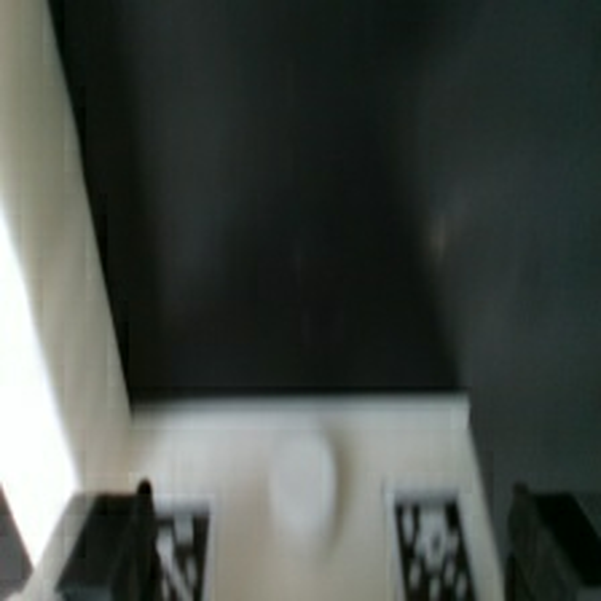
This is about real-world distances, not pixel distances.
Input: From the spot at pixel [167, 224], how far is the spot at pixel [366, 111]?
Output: About 0.056 metres
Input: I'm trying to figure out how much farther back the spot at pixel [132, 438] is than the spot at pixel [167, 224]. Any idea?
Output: About 0.024 metres
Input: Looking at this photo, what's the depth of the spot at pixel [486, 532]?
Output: About 0.126 metres
